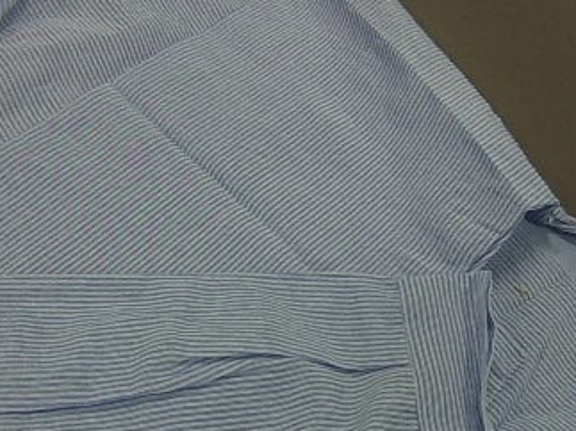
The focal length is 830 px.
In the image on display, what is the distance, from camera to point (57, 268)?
0.36 m

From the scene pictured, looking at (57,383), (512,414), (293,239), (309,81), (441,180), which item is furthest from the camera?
(309,81)

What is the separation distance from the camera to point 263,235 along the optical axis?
1.252 feet

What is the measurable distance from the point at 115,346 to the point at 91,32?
0.595 feet

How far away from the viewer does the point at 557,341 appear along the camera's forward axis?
0.37m

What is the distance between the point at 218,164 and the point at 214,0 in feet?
0.38

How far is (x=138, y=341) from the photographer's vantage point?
0.34m

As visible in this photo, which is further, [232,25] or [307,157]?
[232,25]

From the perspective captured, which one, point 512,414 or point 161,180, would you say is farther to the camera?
point 161,180

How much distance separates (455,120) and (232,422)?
0.623ft

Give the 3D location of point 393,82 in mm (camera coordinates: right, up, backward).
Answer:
(56, 70, -448)

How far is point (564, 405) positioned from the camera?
0.35 metres

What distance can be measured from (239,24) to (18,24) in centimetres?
11.3

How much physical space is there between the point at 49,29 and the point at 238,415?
0.23m

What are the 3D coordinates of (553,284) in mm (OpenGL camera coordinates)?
(127, -33, -390)

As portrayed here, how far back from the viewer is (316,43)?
18.35 inches

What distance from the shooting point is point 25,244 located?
36.0cm

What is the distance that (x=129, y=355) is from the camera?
13.18 inches

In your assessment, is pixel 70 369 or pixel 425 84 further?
pixel 425 84

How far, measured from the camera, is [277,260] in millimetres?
375

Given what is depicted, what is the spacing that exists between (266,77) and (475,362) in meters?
0.19

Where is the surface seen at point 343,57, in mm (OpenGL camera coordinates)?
(31, 86, -464)

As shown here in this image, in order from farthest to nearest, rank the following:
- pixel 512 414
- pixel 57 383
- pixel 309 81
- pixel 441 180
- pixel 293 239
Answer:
pixel 309 81, pixel 441 180, pixel 293 239, pixel 512 414, pixel 57 383
